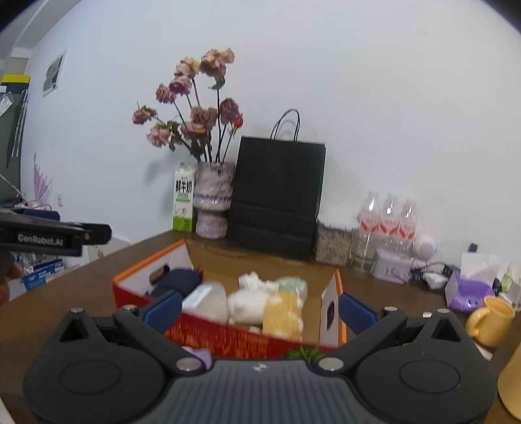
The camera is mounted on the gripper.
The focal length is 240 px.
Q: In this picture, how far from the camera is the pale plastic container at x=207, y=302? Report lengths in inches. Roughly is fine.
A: roughly 12 in
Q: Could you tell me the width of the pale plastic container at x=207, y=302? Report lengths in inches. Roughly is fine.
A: roughly 2 in
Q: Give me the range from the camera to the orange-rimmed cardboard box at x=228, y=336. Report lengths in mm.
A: roughly 271 mm
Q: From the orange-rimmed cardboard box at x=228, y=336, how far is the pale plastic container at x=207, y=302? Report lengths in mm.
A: roughly 61 mm
